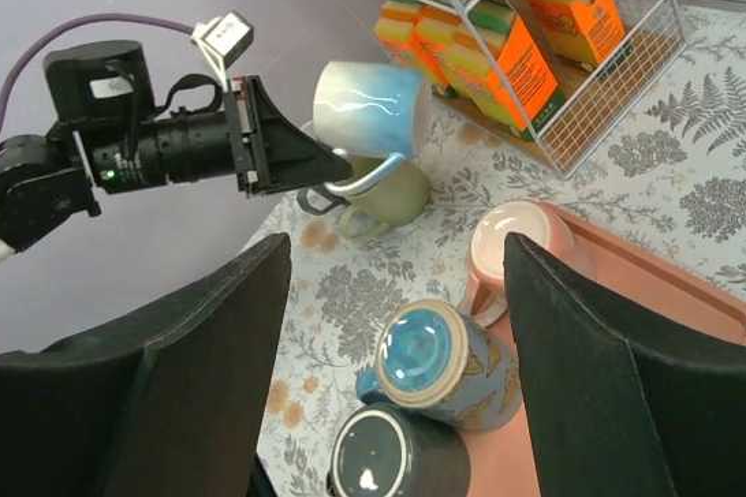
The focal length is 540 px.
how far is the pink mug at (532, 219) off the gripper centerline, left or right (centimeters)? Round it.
11 centimeters right
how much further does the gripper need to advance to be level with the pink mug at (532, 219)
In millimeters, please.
176 millimeters
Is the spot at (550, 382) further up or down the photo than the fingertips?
down
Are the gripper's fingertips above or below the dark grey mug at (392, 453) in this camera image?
above
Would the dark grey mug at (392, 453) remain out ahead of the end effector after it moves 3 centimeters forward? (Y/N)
N
